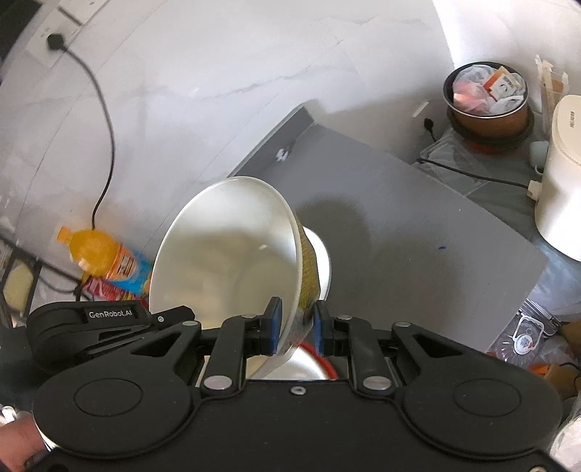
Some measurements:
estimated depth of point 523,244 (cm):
21.8
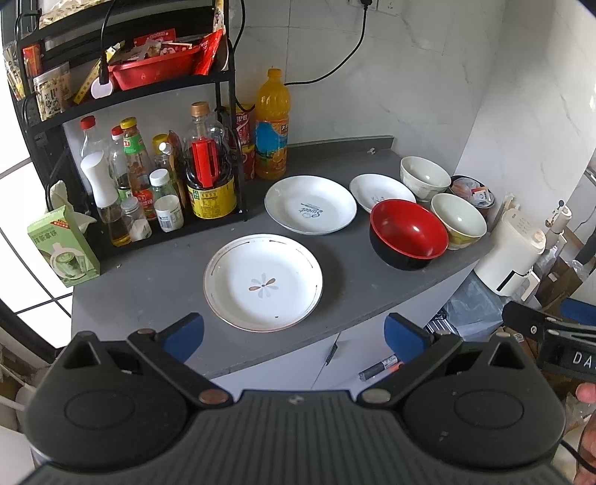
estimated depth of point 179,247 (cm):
52.0
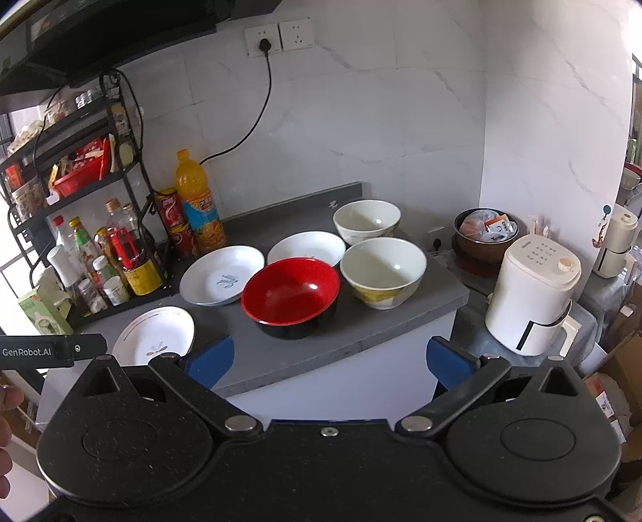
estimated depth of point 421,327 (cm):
52.2
